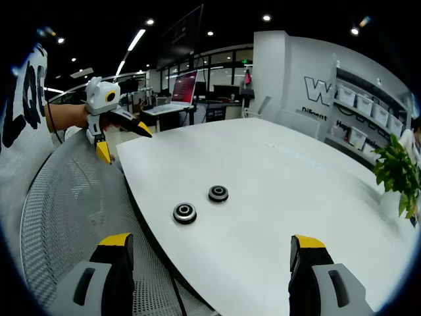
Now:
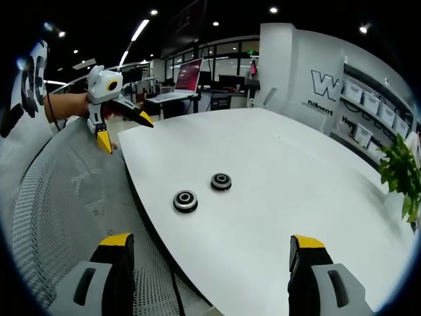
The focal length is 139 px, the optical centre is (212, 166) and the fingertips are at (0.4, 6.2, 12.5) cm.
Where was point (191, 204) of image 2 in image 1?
[191, 216]
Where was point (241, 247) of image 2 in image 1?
[239, 255]
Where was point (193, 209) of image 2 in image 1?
[192, 220]
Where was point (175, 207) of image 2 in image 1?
[175, 219]
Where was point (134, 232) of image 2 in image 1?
[134, 240]
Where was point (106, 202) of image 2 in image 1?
[106, 212]
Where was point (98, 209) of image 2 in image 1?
[98, 219]
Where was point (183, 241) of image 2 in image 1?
[184, 251]
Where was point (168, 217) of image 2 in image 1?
[168, 228]
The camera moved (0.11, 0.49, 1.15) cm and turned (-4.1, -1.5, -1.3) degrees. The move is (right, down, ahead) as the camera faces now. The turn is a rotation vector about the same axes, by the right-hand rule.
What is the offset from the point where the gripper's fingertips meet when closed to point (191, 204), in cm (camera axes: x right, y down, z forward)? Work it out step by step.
Same point in image 1: (191, 216)
Lens distortion: small
Corrected for the turn = (191, 216) rotated by (4.1, 1.5, 1.3) degrees = (194, 204)
Disparity in x = 194 - 191 = 3 px, too small to triangulate
Depth ~ 22.8 cm
Right of the camera ~ -3.5 cm
Down from the camera ~ 6.4 cm
Offset = (right, down, depth) - fingertips = (-3.5, 6.4, 22.8) - (0.4, 6.2, 12.5) = (-3.9, 0.2, 10.3) cm
Between the fingers? no
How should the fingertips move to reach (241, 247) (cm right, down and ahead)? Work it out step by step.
Same point in image 1: (239, 255)
Lens distortion: too large to triangulate
Depth ~ 18.5 cm
Right of the camera ~ 4.4 cm
Down from the camera ~ 12.3 cm
Offset = (right, down, depth) - fingertips = (4.4, 12.3, 18.5) - (0.4, 6.2, 12.5) = (4.0, 6.1, 6.0) cm
Between the fingers? no
